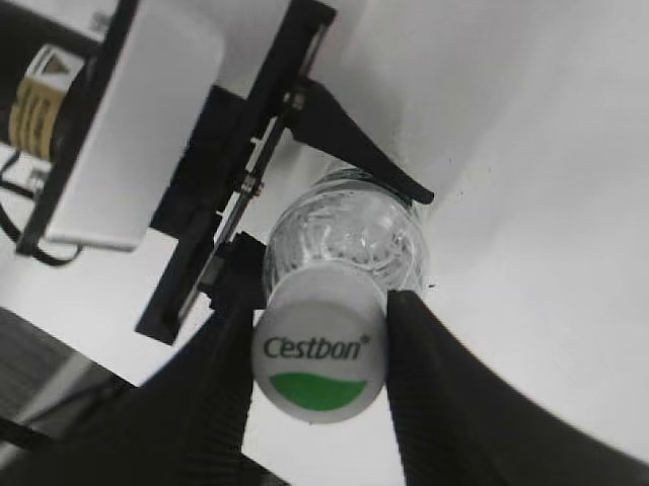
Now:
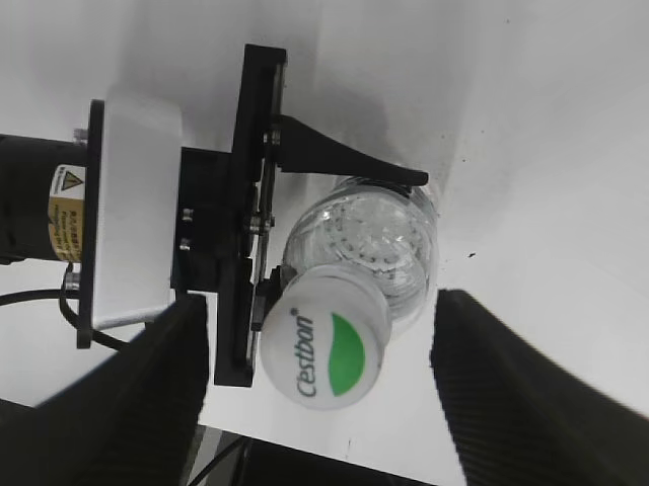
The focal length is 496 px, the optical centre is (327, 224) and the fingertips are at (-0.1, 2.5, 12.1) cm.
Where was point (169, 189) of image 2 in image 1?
[187, 121]
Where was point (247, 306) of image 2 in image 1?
[201, 262]
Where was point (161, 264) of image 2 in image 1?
[151, 198]
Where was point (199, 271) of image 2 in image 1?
[171, 211]
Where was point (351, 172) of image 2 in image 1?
[361, 165]
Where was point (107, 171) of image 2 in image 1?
[122, 76]
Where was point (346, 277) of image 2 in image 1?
[364, 287]
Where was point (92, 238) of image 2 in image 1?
[79, 142]
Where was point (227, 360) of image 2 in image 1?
[159, 311]
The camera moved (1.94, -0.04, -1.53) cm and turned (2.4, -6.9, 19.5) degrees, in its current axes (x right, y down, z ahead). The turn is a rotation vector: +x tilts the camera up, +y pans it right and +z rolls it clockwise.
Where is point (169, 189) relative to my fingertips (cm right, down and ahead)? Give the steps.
Match in image 1: (187, 121)
Lens distortion: small
Corrected for the turn = (187, 121) rotated by (-2.4, 6.9, -19.5) degrees = (227, 186)
Parallax in x = 227 - 169 = 58 px
Pixels from centre = 227 - 327 = -100 px
Depth = (focal length · move right - pixels from centre · move ahead) / parallax = (496 · 1.94 - (-100) · (-1.53)) / 58 = (962.24 - 153) / 58 = 809.24 / 58 = 14.0 cm
Right of the camera = (x - centre x) · depth / focal length = (169 - 327) · 14.0 / 496 = -4.5 cm
Down from the camera = (y - centre y) · depth / focal length = (189 - 224) · 14.0 / 496 = -1.0 cm
From the fingertips = (right, down, depth) - fingertips = (-4.5, -1.0, 14.0) - (-0.1, 2.5, 12.1) = (-4.4, -3.5, 1.9) cm
If I closed now, would that point be between the fingertips? no
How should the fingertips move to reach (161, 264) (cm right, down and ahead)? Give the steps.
Match in image 1: (151, 198)
Lens distortion: small
Corrected for the turn = (151, 198) rotated by (-2.4, 6.9, -19.5) degrees = (219, 267)
Parallax in x = 219 - 161 = 58 px
Pixels from centre = 219 - 327 = -108 px
Depth = (focal length · move right - pixels from centre · move ahead) / parallax = (496 · 1.94 - (-108) · (-1.53)) / 58 = (962.24 - 165.24) / 58 = 797 / 58 = 13.7 cm
Right of the camera = (x - centre x) · depth / focal length = (161 - 327) · 13.7 / 496 = -4.6 cm
Down from the camera = (y - centre y) · depth / focal length = (264 - 224) · 13.7 / 496 = 1.1 cm
From the fingertips = (right, down, depth) - fingertips = (-4.6, 1.1, 13.7) - (-0.1, 2.5, 12.1) = (-4.5, -1.4, 1.6) cm
If I closed now, would that point be between the fingertips? no
